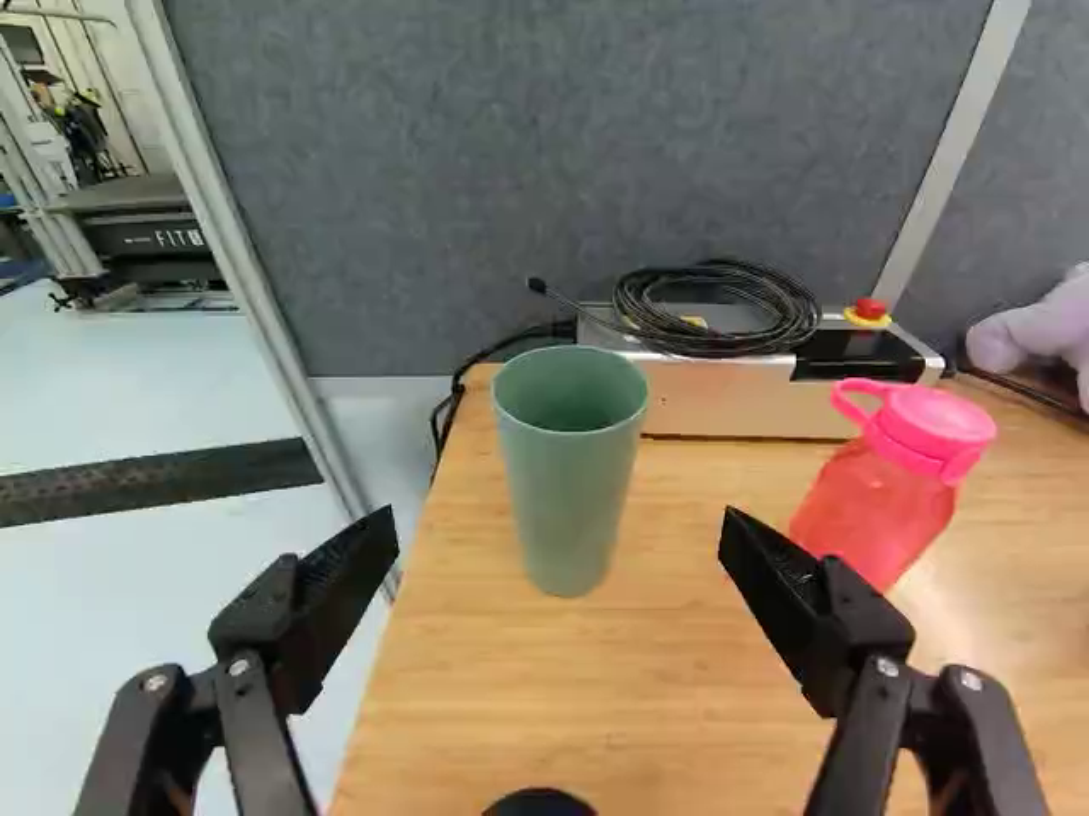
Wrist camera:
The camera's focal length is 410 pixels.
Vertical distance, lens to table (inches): 11.3
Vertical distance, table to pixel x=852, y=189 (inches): 8.4
